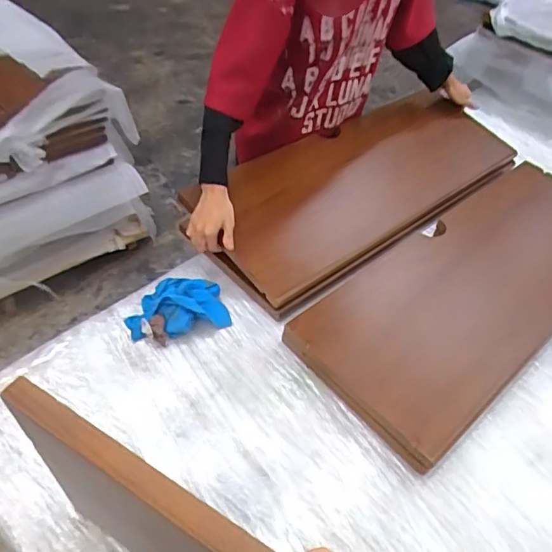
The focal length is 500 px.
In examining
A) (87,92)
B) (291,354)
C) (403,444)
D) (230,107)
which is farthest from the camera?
(87,92)

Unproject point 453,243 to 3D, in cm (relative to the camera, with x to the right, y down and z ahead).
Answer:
(40.7, -7.3, 114.9)

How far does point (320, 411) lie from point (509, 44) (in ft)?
4.46

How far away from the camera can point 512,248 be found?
1.16 meters

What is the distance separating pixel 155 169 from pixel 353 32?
1882mm

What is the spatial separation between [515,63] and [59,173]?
1560 mm

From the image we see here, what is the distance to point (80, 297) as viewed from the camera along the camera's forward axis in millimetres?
2025

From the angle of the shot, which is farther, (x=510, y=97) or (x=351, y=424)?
(x=510, y=97)

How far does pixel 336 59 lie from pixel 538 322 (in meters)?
0.68

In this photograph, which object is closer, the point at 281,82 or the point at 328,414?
the point at 328,414

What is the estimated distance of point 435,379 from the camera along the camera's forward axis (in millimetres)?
789

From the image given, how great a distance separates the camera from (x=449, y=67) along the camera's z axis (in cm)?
134.3

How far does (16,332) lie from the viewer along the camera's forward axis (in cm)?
186.7

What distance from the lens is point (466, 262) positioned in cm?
110.6

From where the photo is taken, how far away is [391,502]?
0.73 meters

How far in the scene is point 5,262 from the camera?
1775mm

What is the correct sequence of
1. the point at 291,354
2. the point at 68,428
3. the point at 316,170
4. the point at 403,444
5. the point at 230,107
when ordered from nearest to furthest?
the point at 68,428 < the point at 403,444 < the point at 291,354 < the point at 230,107 < the point at 316,170

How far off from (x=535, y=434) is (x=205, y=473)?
54.9 centimetres

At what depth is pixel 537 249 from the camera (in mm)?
1167

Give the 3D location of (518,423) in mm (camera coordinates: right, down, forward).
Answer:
(412, 250, 852)

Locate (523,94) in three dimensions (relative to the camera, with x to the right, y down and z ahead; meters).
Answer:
(0.819, -0.599, 1.661)

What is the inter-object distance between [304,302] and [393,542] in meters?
0.43
